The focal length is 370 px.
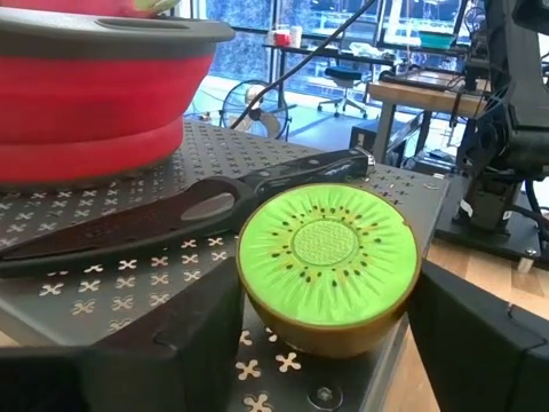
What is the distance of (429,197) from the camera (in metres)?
0.211

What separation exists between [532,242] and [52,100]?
45.8 centimetres

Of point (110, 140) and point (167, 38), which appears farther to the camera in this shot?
point (110, 140)

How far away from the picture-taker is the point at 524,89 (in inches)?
14.18

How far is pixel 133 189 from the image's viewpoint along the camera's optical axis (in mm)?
190

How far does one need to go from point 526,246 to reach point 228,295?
420mm

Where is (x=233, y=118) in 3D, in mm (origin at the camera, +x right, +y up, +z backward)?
(-326, 713, -3055)

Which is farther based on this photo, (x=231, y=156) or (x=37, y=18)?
(x=231, y=156)

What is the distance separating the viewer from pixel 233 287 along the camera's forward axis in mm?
87

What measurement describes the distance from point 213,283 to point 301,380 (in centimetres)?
3.7

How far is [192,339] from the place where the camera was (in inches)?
2.48

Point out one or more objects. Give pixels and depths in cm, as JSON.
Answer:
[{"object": "black-handled knife", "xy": [157, 218], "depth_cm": 14.7}, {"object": "grey perforated platform", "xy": [77, 285], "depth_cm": 12.6}, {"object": "red bowl", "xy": [66, 93], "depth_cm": 15.0}]

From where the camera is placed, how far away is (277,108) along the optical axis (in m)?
3.281

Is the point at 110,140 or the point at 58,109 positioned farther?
the point at 110,140

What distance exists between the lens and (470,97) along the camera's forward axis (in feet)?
4.592

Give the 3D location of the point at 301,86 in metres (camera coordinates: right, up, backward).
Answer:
(0.320, 1.398, -4.338)

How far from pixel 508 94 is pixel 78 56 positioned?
1.270 feet

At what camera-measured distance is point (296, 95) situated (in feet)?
14.350
